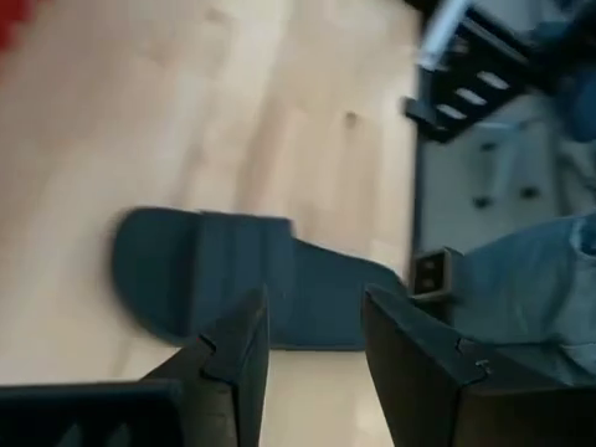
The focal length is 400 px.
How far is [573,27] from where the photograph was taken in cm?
61.3

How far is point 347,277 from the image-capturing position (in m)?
0.341

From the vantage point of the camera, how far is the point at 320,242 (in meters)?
0.370

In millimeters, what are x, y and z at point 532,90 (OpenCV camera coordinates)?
(387, -221, 681)

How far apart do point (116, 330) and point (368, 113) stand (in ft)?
1.145

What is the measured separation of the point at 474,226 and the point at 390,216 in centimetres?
165.5

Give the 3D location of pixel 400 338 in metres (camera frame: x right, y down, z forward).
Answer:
(0.020, 0.022, 0.079)

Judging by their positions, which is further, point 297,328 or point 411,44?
point 411,44

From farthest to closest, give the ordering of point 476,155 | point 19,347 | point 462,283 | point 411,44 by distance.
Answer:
1. point 476,155
2. point 411,44
3. point 462,283
4. point 19,347

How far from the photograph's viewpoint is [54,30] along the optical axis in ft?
1.048

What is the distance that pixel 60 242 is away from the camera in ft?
0.869

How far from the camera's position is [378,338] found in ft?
0.303

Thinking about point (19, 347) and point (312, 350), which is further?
point (312, 350)

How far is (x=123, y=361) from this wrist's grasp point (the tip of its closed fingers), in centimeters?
20.2

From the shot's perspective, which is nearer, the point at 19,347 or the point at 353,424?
the point at 19,347

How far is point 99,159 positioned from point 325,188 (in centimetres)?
20.4

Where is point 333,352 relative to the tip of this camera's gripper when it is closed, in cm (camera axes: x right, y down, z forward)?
(2.4, 8.6, 22.2)

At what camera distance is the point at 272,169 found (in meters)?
0.376

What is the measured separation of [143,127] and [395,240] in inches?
10.26

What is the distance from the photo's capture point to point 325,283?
327 millimetres

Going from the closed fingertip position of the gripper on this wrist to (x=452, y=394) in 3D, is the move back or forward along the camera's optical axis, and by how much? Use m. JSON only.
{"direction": "back", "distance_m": 0.048}

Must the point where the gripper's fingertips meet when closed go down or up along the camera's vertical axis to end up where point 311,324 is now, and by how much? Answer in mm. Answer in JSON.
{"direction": "down", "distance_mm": 57}

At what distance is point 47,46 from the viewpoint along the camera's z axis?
0.312 metres

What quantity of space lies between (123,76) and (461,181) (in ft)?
6.198

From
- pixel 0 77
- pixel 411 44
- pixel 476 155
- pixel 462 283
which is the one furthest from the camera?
pixel 476 155

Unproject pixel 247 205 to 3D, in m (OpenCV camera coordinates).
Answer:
(-0.044, -0.016, 0.349)
